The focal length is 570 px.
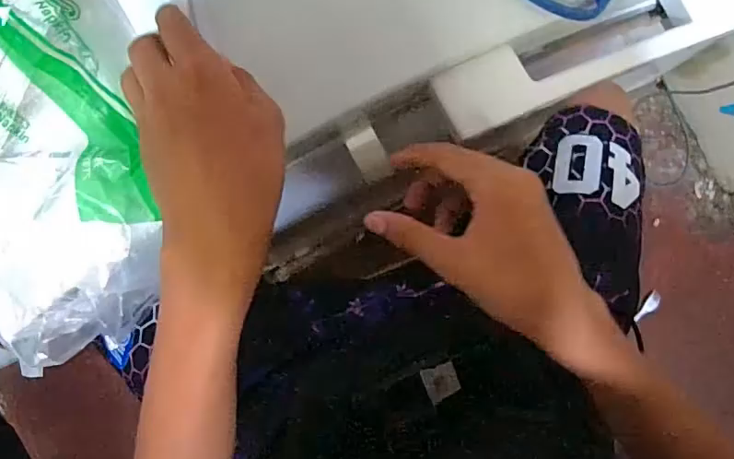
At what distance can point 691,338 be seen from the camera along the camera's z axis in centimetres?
111.7

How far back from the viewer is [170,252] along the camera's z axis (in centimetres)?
26.2

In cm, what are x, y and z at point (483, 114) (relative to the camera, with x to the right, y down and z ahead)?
(7.2, -7.4, 34.7)

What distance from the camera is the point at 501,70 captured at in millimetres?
345

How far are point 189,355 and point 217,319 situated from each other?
25 millimetres

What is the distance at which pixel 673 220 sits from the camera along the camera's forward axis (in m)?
1.12

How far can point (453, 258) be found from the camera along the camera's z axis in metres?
0.31

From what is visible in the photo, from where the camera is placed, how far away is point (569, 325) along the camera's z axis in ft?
0.95

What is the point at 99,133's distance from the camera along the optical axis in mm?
309

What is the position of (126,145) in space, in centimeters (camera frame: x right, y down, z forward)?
(-13.9, -5.5, 31.0)

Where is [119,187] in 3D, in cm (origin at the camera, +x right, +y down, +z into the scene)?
(-14.3, -3.0, 31.0)

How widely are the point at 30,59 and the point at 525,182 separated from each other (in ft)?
0.94

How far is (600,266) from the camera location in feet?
1.59

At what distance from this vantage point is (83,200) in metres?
0.29
